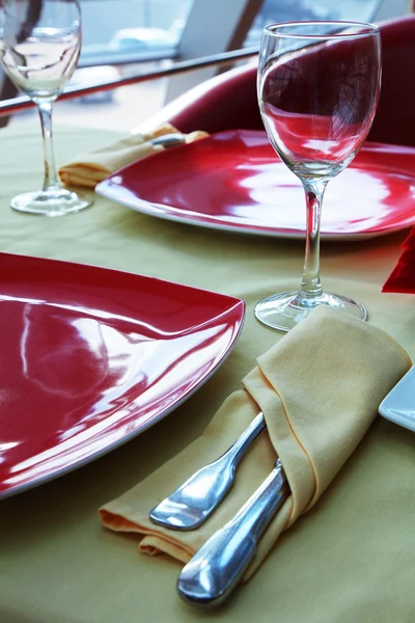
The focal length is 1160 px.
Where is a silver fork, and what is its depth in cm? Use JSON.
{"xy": [205, 486], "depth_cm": 56.4}
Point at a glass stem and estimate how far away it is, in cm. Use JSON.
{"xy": [312, 240], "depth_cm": 75.4}
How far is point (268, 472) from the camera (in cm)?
57.9
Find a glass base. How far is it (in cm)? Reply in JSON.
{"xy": [301, 308], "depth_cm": 76.0}
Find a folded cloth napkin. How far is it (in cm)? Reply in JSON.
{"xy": [299, 430], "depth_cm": 59.9}
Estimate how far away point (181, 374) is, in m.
0.655
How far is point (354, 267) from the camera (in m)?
0.852
